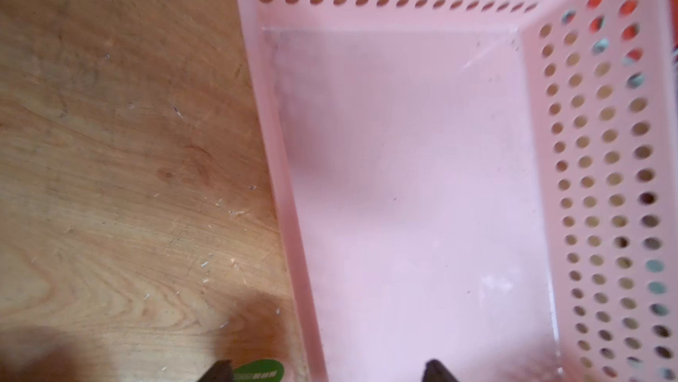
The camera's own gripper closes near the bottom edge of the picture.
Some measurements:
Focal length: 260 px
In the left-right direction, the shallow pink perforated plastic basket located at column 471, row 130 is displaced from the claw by 124 millimeters to the right.
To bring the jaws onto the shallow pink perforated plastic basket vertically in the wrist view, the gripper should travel 54 millimeters up.
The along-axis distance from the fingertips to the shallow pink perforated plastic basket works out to 165 millimeters.
